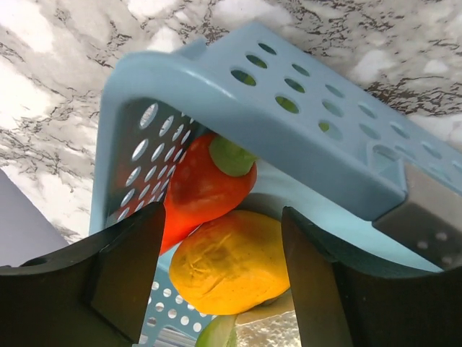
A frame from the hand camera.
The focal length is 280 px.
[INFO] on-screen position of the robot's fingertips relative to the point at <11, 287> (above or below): above
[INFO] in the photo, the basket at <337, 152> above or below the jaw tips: above
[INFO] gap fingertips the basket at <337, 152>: 89 millimeters
